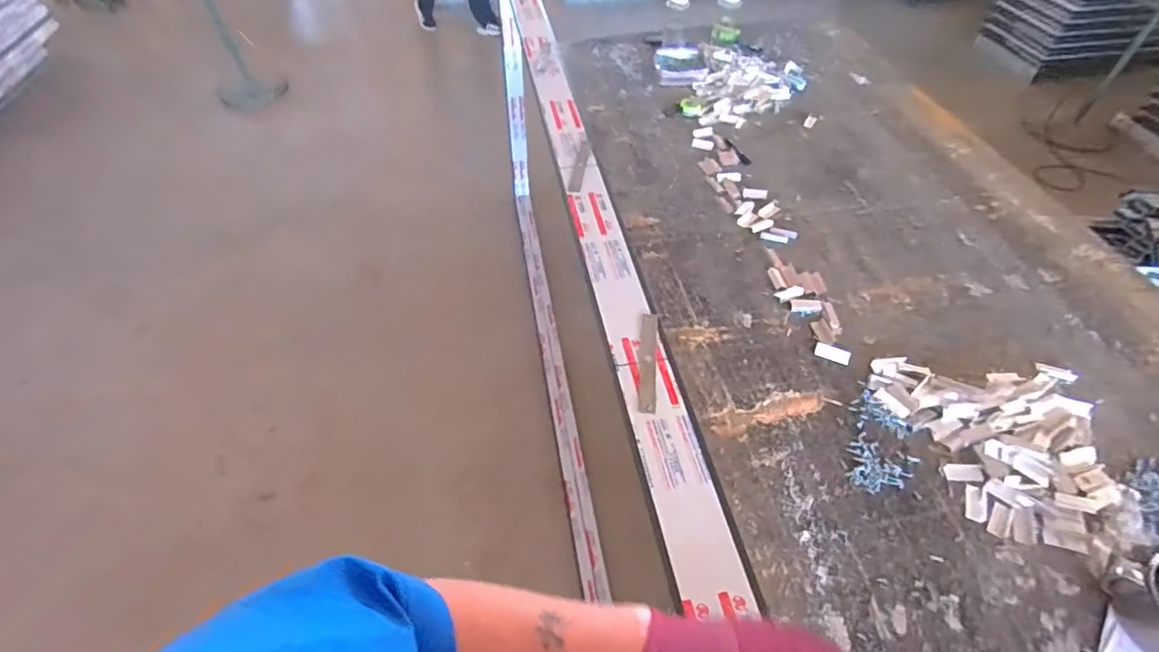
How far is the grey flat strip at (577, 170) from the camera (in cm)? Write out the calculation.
Edge pixels: (587, 141), (570, 192)
Physical size ≈ 9.6 cm
Size in pixels = √((587 - 570)² + (192 - 141)²) = 54 px
Focal length ≈ 530 px
Depth = focal length · physical size / size in pixels = 530 · 9.6 / 54 = 94.2 cm
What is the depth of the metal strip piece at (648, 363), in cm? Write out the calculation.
Edge pixels: (648, 313), (645, 413)
Physical size ≈ 12.6 cm
Size in pixels = √((648 - 645)² + (413 - 313)²) = 100 px
Depth = focal length · physical size / size in pixels = 530 · 12.6 / 100 = 66.8 cm
